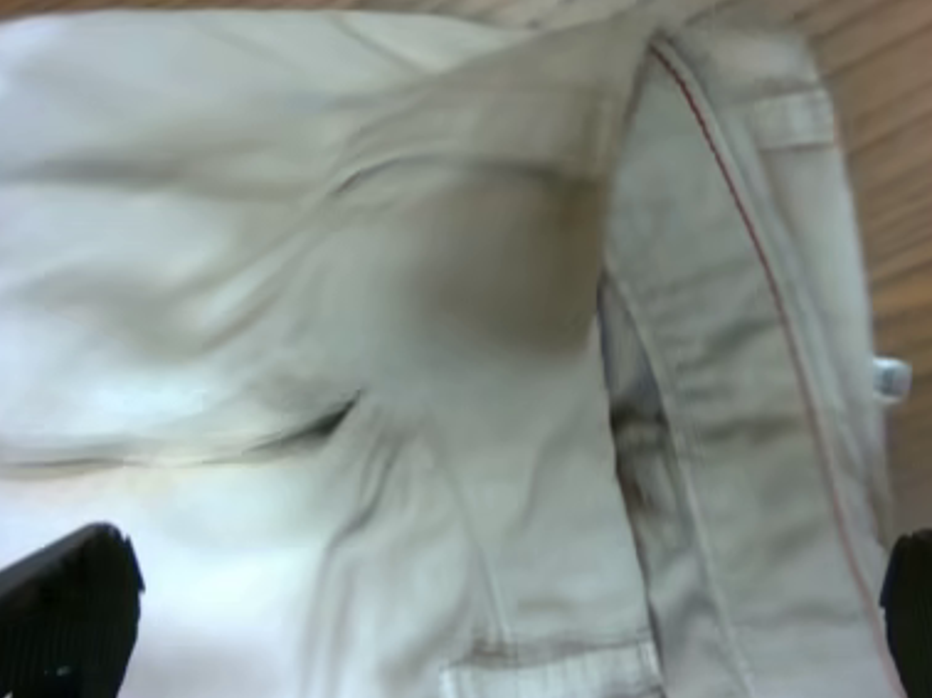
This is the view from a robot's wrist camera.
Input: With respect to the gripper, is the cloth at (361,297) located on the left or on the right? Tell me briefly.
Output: Relative to the gripper, the cloth at (361,297) is on the left.
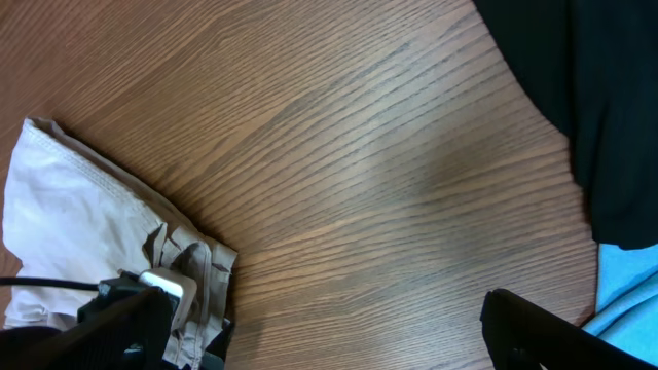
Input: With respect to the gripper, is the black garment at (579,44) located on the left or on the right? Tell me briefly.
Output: Relative to the gripper, the black garment at (579,44) is on the right.
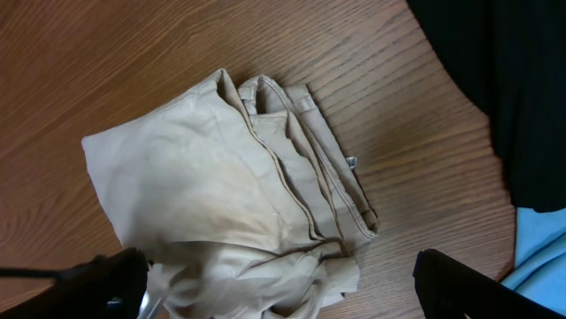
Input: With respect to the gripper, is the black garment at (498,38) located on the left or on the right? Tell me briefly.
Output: Relative to the gripper, the black garment at (498,38) is on the right.
